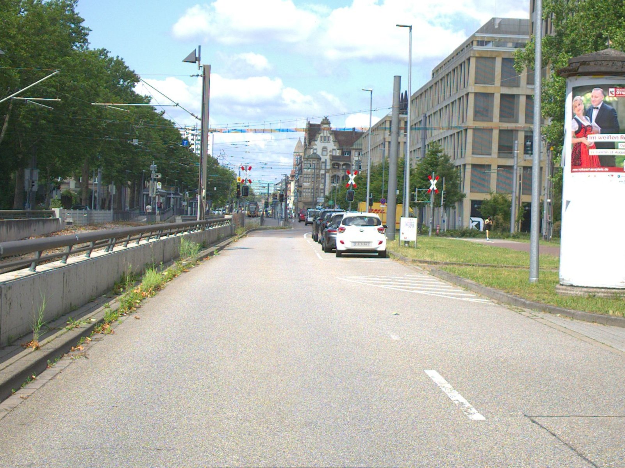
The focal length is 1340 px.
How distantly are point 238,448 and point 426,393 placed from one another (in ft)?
10.4

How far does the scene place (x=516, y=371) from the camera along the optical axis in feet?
44.8

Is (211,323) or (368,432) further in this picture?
(211,323)

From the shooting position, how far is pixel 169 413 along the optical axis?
10283 mm

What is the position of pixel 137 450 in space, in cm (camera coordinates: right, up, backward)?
(-115, -141, -878)

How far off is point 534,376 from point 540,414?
8.29 feet

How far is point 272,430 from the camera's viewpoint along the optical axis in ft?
31.8

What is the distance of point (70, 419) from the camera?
995 cm

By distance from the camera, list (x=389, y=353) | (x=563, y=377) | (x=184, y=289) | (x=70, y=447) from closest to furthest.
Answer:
(x=70, y=447) → (x=563, y=377) → (x=389, y=353) → (x=184, y=289)

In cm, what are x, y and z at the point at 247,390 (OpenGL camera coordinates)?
(-57, -137, -1184)

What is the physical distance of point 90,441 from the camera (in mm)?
9059

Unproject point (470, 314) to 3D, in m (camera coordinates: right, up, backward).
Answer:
(2.50, -1.27, -21.11)

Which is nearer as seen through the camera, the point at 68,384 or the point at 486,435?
the point at 486,435

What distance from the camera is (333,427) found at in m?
9.87

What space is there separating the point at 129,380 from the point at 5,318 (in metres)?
1.34

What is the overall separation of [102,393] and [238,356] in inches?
127

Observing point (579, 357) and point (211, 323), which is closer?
point (579, 357)

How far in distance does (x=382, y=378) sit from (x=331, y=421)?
256cm

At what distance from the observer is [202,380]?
1243 centimetres

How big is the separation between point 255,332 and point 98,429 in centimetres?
766

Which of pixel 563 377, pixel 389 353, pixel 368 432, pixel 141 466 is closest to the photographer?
pixel 141 466

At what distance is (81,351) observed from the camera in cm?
1420

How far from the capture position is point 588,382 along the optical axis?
42.2ft
